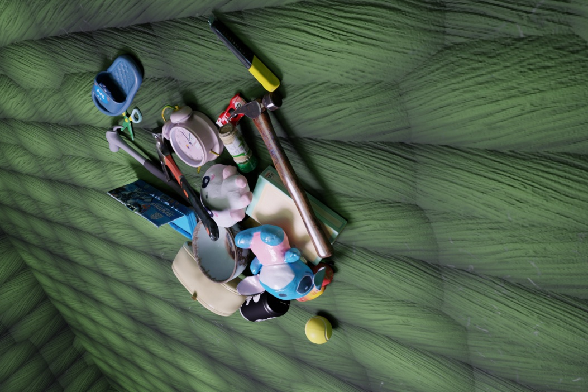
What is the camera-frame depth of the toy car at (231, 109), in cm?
99.8
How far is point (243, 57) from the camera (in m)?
0.878
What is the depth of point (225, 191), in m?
1.034
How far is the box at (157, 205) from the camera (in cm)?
135.4
